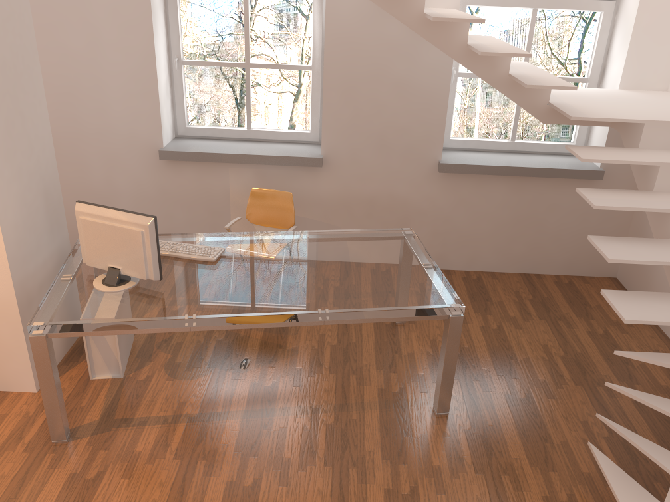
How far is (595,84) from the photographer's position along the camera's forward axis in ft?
16.0

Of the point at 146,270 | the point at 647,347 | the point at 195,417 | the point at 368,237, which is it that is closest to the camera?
the point at 146,270

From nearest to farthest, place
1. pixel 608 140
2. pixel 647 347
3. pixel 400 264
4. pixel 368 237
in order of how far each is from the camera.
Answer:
pixel 400 264, pixel 368 237, pixel 647 347, pixel 608 140

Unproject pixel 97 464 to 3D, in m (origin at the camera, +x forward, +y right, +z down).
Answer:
(3.07, -1.24, 1.11)

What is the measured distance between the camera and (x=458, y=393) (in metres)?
3.71

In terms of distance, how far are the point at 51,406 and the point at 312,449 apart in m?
1.39

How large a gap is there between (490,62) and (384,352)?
2069 mm

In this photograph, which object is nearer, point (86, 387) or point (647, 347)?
point (86, 387)

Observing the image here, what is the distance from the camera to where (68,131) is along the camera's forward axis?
4836 mm

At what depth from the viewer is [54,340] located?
12.3 feet

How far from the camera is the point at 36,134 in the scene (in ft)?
11.2

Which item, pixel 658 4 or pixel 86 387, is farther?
pixel 658 4

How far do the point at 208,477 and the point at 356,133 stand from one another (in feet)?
9.41

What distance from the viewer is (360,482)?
303cm

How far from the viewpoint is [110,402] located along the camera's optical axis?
3508 millimetres

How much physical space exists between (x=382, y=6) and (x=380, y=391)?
2436 millimetres

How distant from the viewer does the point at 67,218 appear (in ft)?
16.9

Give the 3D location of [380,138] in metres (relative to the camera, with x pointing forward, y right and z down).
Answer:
(4.79, 0.37, -0.91)

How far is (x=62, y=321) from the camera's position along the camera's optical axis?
115 inches

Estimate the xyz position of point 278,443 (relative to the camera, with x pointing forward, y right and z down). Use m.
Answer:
(3.25, -0.31, 1.06)

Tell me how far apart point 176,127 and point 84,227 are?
2.14 m

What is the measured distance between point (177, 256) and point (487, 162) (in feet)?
8.71
